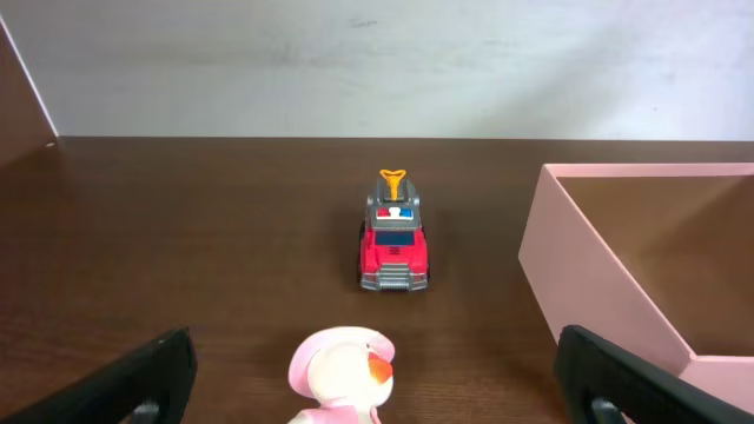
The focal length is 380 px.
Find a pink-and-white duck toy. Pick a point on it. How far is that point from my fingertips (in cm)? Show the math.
Where the fingertips would meet: at (374, 348), depth ≈ 9.5 cm
Pink-and-white duck toy: at (342, 369), depth ≈ 22.9 cm
Forward = object depth - fingertip depth = 22.9 - 9.5 = 13.4 cm
Right of the fingertips ≈ -2.1 cm
Down from the fingertips ≈ 6.0 cm
Distance = √(forward² + right² + down²) = √(13.4² + (-2.1)² + 6.0²) = 14.8 cm
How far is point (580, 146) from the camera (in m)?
0.594
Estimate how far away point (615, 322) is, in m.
0.224
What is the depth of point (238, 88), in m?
0.594
